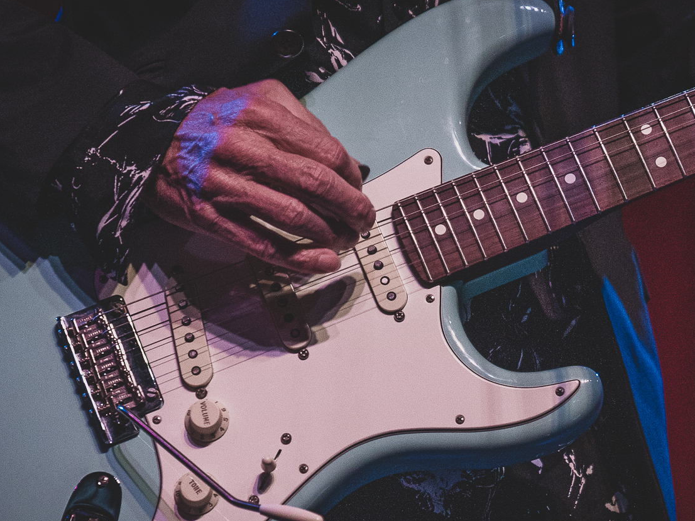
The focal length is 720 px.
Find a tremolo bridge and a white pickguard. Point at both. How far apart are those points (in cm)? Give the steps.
Tremolo bridge: at (108, 367), depth ≈ 42.3 cm
White pickguard: at (290, 386), depth ≈ 42.6 cm
Difference across the image ≈ 10.6 cm
Depth difference = 42.6 - 42.3 = 0.3 cm
Distance = √(difference across the image² + depth difference²) = √(10.6² + 0.3²) = 10.6 cm
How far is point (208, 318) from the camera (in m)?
0.43
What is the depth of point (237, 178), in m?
0.39
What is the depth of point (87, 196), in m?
0.41
